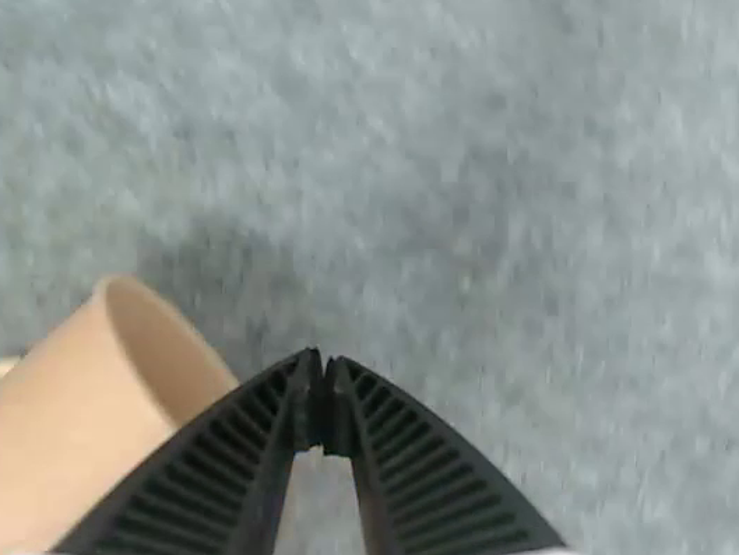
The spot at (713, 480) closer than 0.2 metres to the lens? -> No
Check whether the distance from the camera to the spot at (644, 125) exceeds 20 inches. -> No
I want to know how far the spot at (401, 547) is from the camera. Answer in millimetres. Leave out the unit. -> 86
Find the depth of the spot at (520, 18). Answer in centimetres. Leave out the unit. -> 23.0
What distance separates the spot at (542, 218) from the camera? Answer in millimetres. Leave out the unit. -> 246
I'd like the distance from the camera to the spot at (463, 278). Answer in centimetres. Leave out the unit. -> 23.8
